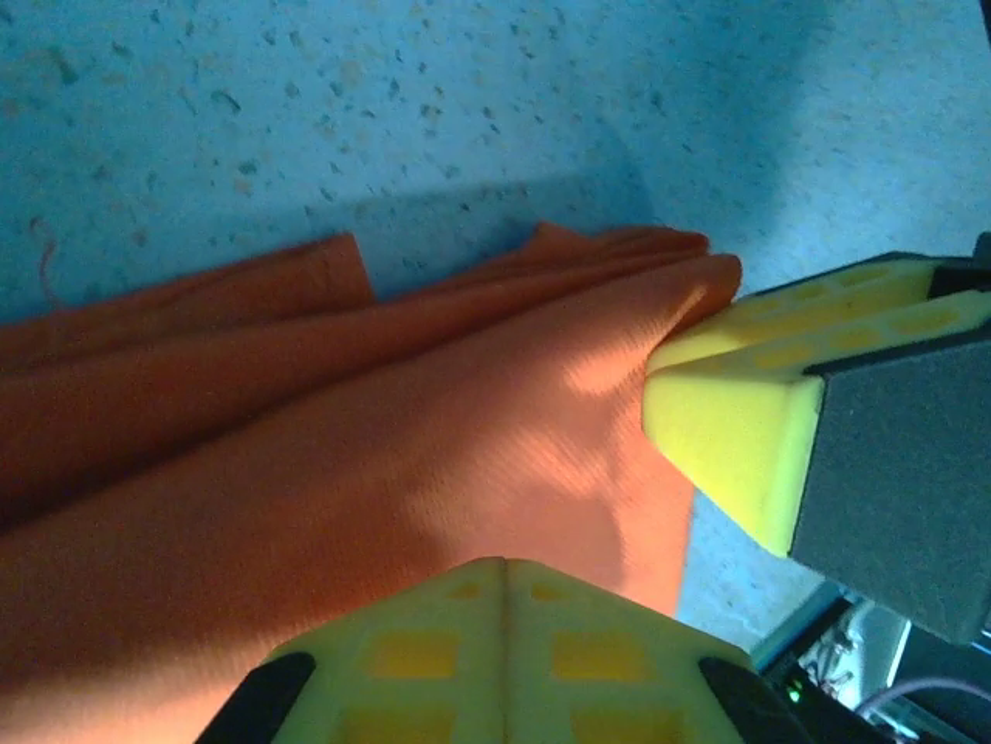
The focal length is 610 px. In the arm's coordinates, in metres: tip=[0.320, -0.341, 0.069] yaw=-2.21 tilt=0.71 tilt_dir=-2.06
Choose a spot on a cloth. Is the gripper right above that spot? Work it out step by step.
Cloth: at (387, 465)
Spot straight below the gripper: (430, 530)
Gap right in the image ≈ -0.006 m
Gap up in the image ≈ 0.014 m
Image right, in the arm's axes = (cos(yaw), sin(yaw)) = (cos(-2.21), sin(-2.21)) = (-0.597, -0.803)
Image up, in the arm's axes = (-sin(yaw), cos(yaw)) = (0.803, -0.597)
Move = gap right × image right + gap up × image up = -0.006 × (-0.597, -0.803) + 0.014 × (0.803, -0.597) = (0.015, -0.004) m
Target = tip + move = (0.320, -0.341) + (0.015, -0.004) = (0.335, -0.345) m
Length of the move = √(0.015² + (-0.004)²) = 0.016 m
Lined up (within 0.02 m)? 0.016 < 0.02, so yes
